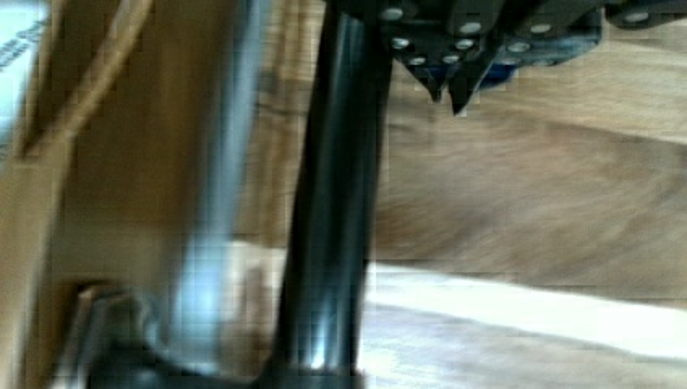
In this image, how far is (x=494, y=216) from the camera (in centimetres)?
20.5

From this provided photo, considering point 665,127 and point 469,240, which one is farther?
point 665,127

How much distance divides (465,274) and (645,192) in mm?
87

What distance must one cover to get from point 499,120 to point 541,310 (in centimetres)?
8.0

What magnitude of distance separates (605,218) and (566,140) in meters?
0.04

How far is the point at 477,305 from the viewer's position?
0.641 ft

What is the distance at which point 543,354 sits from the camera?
7.60 inches

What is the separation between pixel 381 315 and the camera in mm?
191

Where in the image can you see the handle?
(332,201)

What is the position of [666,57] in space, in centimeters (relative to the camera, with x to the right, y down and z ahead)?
(14.6, -6.1, 23.1)

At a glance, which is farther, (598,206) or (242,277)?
(598,206)

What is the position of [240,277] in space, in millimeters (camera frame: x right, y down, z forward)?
(-41, 33, 186)

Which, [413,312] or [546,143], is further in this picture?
[546,143]

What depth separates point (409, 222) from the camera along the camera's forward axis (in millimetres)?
201

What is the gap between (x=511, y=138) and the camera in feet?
0.70

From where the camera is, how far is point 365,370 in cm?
18.6

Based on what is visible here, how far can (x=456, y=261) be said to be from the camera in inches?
7.83
